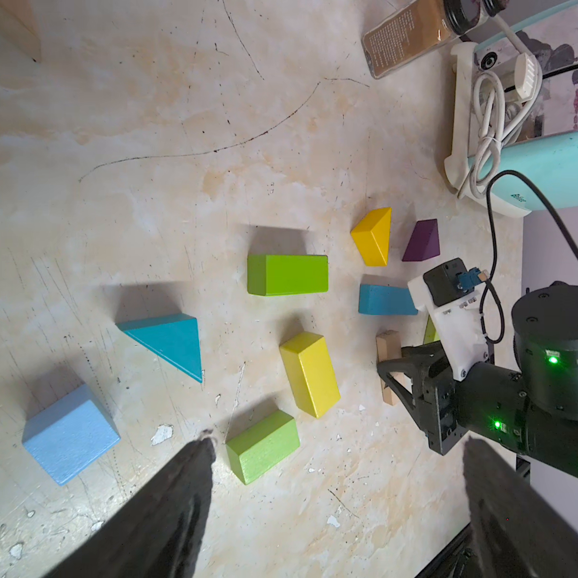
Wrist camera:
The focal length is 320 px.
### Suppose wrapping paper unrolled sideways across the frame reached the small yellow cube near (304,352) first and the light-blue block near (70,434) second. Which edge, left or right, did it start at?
right

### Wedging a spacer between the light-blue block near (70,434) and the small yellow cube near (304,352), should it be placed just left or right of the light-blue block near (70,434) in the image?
right

